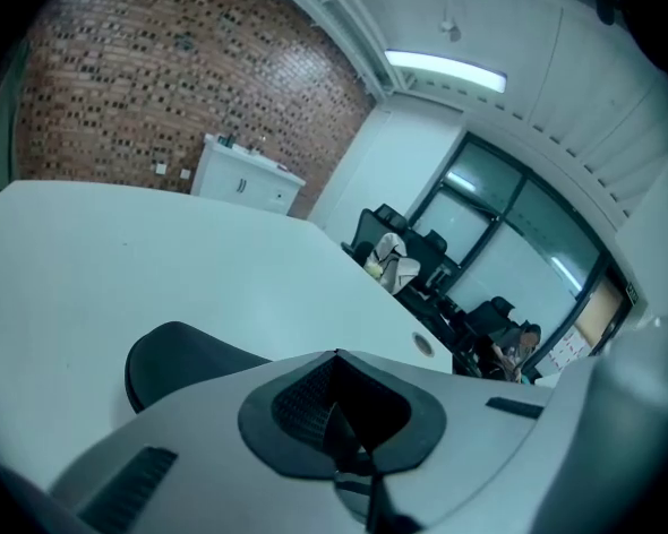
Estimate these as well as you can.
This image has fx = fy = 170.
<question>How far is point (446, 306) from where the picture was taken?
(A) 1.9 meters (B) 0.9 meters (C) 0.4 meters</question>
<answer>(A)</answer>
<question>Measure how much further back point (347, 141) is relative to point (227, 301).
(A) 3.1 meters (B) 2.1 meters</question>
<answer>(B)</answer>
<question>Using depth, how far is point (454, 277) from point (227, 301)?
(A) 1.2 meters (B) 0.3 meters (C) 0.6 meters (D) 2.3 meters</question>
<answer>(D)</answer>
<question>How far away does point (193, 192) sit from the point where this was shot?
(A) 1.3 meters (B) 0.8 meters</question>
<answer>(A)</answer>
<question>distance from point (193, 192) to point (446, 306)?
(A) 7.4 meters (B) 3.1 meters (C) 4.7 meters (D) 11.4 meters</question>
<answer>(B)</answer>
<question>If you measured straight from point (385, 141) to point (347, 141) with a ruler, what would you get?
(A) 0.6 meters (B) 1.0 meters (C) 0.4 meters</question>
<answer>(A)</answer>
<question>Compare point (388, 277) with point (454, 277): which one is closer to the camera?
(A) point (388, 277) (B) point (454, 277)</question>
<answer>(A)</answer>
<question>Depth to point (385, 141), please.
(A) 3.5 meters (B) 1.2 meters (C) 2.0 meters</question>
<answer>(C)</answer>
